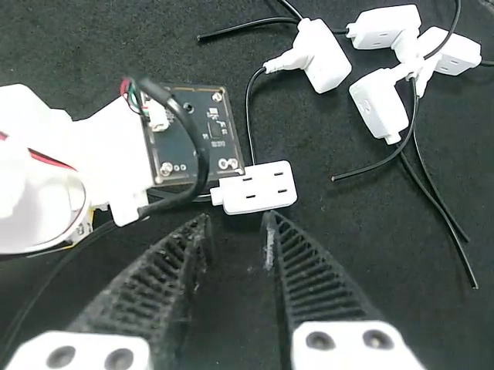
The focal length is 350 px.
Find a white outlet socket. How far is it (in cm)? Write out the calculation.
Pixel: (255, 187)
Edge pixels: (212, 197), (293, 181)
Size in the image = sqrt((293 - 212)^2 + (197 - 181)^2) = 83 px
True size ≈ 5.7 cm
Distance = focal length * true size / size in the image = 350 * 5.7 / 83 = 24.0 cm
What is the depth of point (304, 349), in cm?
7.6
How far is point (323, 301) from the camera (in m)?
0.09
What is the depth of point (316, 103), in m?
0.29
